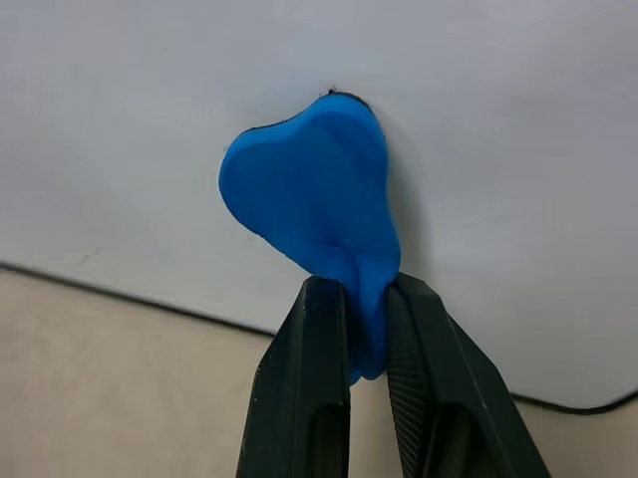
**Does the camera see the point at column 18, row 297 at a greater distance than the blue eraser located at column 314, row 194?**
yes

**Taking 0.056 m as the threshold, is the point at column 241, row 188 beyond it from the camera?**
yes

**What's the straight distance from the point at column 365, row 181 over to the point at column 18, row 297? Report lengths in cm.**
14.3 cm

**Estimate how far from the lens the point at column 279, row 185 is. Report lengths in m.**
0.082 m

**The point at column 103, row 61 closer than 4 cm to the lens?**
no

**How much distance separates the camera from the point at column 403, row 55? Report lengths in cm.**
7.0 cm

